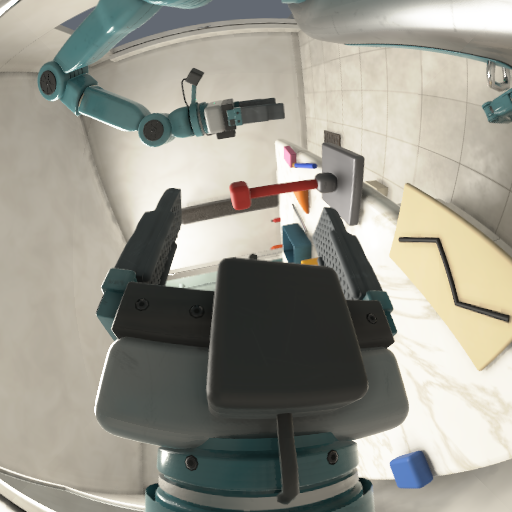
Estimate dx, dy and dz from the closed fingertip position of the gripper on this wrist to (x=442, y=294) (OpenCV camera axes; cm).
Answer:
(18.4, 6.6, 1.8)

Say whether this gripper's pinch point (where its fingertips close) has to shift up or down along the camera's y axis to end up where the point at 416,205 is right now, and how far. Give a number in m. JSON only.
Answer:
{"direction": "up", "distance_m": 0.022}

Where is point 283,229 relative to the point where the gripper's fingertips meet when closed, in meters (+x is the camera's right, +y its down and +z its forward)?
(0.083, -0.048, 0.518)

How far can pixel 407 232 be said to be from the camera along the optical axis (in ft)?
0.708

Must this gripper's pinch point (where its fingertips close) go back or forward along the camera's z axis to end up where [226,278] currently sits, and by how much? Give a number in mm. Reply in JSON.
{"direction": "back", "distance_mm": 104}

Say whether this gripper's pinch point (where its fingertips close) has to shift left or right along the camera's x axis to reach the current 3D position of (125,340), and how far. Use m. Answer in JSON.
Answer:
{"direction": "left", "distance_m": 0.034}

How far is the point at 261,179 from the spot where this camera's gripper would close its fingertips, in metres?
2.786

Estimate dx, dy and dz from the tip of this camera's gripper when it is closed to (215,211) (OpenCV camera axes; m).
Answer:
(-0.483, -0.505, 2.582)

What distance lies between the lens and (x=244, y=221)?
3.093m

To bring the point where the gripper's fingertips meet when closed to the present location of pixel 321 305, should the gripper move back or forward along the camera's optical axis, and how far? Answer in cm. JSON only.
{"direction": "back", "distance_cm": 10.6}

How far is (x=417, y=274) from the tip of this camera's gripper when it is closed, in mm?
192

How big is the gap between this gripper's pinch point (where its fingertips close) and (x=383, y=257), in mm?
220

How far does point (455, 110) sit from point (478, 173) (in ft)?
1.029

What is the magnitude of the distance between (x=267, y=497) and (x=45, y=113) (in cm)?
260.9

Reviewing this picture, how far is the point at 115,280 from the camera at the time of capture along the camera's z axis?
0.260 feet

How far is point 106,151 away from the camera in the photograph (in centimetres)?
216.5

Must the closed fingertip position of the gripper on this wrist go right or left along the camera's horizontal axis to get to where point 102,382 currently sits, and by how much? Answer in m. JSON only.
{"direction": "left", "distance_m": 0.038}

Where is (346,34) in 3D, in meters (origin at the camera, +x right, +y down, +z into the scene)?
(0.104, -0.253, 0.166)

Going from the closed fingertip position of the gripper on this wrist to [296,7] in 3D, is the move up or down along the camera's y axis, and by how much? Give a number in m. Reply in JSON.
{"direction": "up", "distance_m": 0.339}

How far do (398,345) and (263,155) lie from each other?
269.0cm
